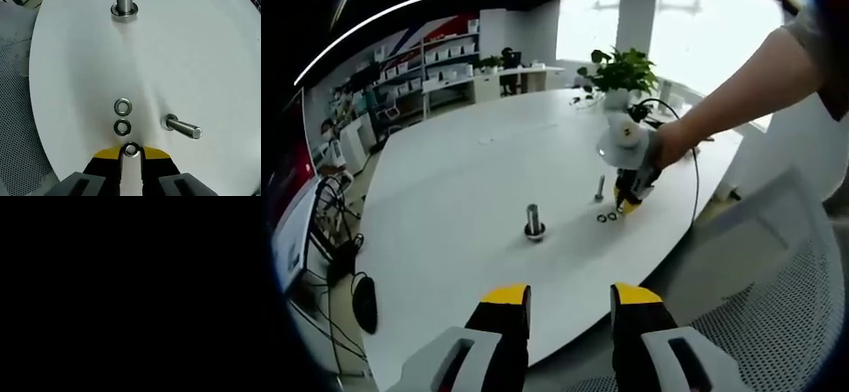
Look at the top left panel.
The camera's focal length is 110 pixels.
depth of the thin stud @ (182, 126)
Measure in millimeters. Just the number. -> 86
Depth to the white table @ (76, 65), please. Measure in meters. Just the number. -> 0.13
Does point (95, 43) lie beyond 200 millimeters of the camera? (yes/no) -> No.
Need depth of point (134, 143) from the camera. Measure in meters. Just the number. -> 0.13
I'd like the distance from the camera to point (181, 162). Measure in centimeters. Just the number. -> 12
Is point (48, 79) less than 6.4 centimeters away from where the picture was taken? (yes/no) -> No.
